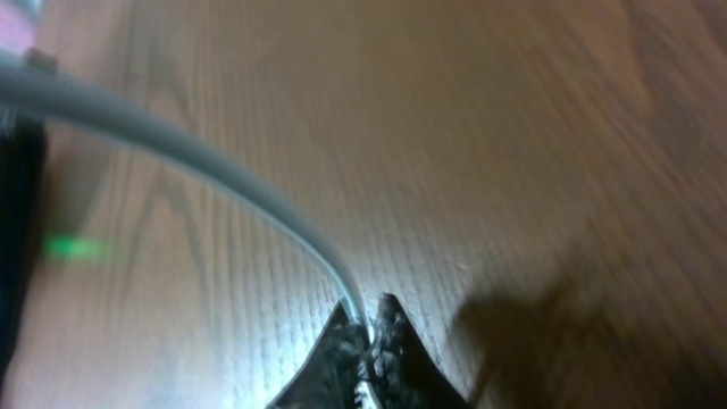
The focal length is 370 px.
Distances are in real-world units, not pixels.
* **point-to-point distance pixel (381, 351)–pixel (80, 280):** 25.7cm
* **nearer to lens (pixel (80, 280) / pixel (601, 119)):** Pixel (601, 119)
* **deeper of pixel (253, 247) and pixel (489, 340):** Pixel (253, 247)
